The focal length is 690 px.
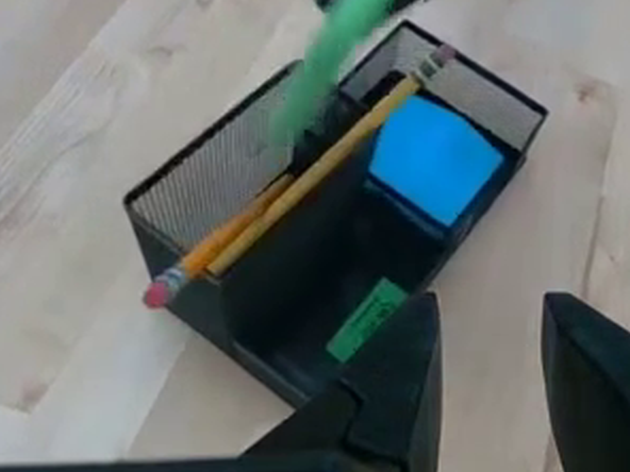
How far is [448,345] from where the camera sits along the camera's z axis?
14.22 inches

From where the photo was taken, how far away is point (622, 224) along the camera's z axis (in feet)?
1.317

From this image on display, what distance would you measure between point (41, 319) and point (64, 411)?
0.047 metres

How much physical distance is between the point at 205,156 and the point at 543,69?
27.0cm

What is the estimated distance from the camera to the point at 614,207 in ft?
1.334

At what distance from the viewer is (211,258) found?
0.276 m

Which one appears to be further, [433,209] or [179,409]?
[433,209]

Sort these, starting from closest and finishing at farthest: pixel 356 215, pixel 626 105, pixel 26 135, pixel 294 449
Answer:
1. pixel 294 449
2. pixel 356 215
3. pixel 26 135
4. pixel 626 105

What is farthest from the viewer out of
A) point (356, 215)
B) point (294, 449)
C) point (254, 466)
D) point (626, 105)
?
point (626, 105)

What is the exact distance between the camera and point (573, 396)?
85 mm

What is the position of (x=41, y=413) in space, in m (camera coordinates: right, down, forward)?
(-0.121, 0.079, 0.339)

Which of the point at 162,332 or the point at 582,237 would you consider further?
the point at 582,237

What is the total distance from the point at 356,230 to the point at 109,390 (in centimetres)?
14.2

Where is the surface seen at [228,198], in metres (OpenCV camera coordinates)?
(-0.034, -0.016, 0.295)

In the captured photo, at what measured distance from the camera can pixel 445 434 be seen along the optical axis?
340 mm

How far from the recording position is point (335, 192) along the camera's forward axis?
0.325 m

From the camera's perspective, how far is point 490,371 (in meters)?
0.356

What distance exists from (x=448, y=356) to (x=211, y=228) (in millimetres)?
147

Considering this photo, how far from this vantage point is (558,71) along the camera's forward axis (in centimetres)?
45.7

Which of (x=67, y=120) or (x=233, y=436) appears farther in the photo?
(x=67, y=120)

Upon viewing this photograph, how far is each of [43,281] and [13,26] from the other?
174mm

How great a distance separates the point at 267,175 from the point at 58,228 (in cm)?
14.0

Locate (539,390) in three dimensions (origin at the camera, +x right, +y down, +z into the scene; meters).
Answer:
(0.118, 0.081, 0.352)
